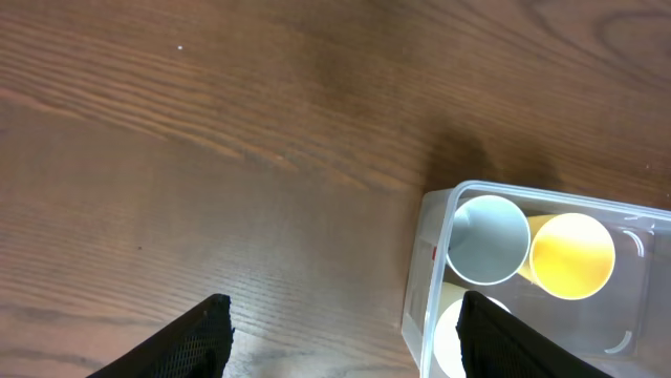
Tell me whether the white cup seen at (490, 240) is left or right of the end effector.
right

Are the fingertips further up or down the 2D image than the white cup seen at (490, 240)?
The fingertips are further down in the 2D image.

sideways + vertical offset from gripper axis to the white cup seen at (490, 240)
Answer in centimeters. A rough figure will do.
Move the gripper 15 cm right and 12 cm down.

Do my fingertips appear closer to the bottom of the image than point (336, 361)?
No.

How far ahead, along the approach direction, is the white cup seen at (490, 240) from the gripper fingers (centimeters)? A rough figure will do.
21 cm in the pointing direction.

